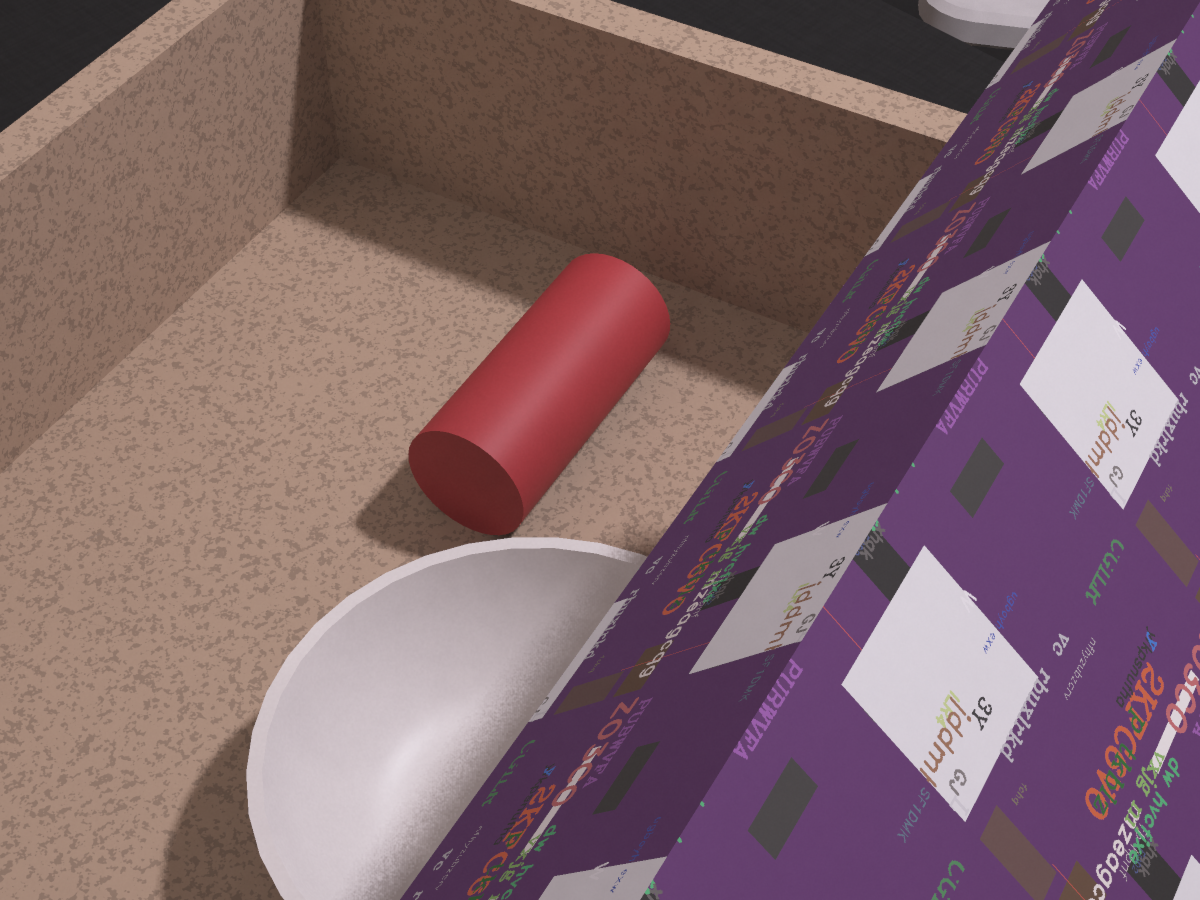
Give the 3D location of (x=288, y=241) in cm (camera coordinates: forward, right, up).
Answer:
(50.5, -8.5, 5.7)

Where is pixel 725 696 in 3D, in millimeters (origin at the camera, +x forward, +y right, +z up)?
(195, 13, -26)

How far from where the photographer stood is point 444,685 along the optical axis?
391 mm

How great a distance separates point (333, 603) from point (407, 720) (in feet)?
0.14

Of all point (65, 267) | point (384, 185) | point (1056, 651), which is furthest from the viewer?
point (384, 185)

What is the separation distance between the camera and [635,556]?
15.29 inches

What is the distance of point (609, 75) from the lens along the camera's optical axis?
0.46 m

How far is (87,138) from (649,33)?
13.5 centimetres

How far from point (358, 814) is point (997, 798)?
7.71 inches

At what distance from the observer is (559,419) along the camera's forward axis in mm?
424

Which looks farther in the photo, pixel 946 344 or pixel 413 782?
pixel 413 782

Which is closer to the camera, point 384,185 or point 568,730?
point 568,730

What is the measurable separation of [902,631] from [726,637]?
2.0 cm

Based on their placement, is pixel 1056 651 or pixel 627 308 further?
pixel 627 308

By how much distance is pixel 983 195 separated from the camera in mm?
273

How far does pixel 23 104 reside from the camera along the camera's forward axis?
553 mm

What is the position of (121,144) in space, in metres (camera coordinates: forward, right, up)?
(0.441, -0.114, 0.073)

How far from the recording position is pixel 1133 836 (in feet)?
0.70

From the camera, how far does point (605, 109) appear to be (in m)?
0.46

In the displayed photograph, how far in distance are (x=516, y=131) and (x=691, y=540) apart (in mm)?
263

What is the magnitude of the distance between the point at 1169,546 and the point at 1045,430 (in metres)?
0.02

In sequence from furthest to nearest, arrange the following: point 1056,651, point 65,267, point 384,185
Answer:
point 384,185
point 65,267
point 1056,651

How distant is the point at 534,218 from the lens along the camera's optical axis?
1.654 ft
